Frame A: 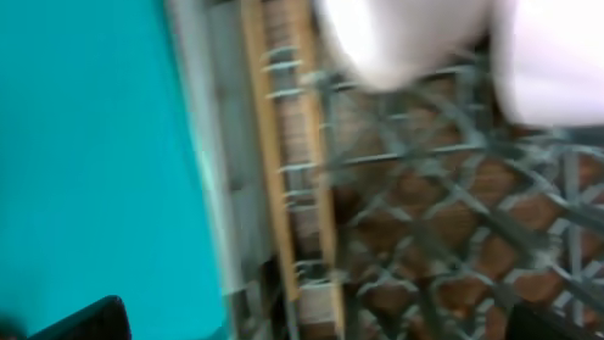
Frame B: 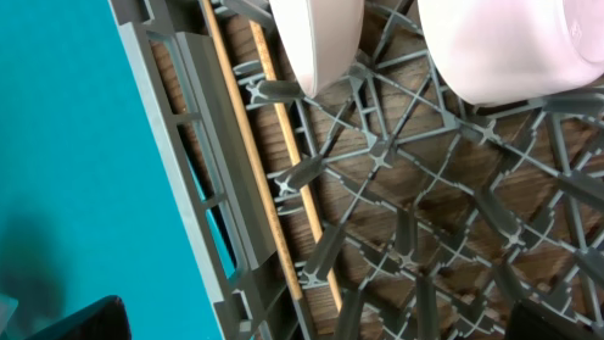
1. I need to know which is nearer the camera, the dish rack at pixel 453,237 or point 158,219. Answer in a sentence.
The dish rack at pixel 453,237 is closer.
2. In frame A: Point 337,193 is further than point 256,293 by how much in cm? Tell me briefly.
Something like 5.7 cm.
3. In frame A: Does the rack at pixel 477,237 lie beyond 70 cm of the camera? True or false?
False
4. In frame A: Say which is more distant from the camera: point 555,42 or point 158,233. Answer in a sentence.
Point 158,233 is further.
